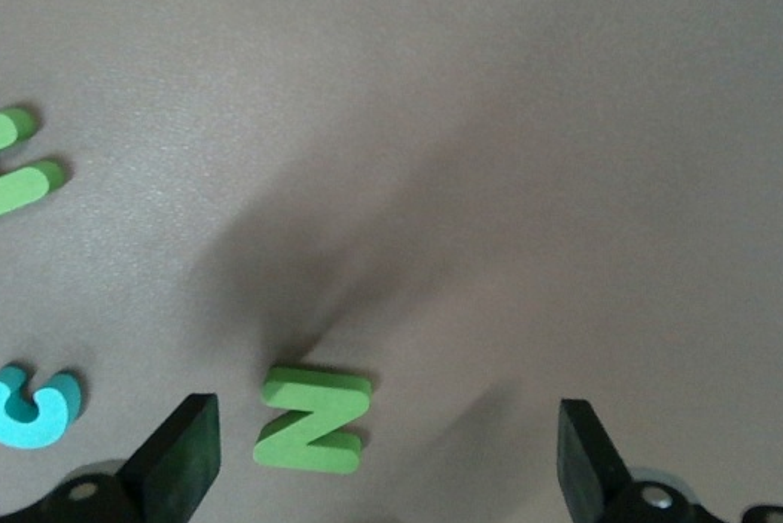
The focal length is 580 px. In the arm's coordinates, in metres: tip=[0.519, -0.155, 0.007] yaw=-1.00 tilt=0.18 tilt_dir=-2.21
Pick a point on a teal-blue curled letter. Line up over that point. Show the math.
Teal-blue curled letter: at (27, 409)
Going straight down, the gripper lands at: (389, 401)
Offset right in the image ≈ -0.106 m
Offset up in the image ≈ 0.006 m
Image right, in the arm's axes = (cos(yaw), sin(yaw)) = (cos(-1.00), sin(-1.00)) = (0.540, -0.841)
Image up, in the arm's axes = (-sin(yaw), cos(yaw)) = (0.841, 0.540)
Move = offset right · image right + offset up · image up = -0.106 · (0.540, -0.841) + 0.006 · (0.841, 0.540) = (-0.052, 0.092) m
Goal = tip + move = (0.519, -0.155) + (-0.052, 0.092) = (0.467, -0.063) m
Distance to move = √((-0.052)² + 0.092²) = 0.106 m
Lined up before the move (within 0.02 m)? 0.106 ≥ 0.02, so no
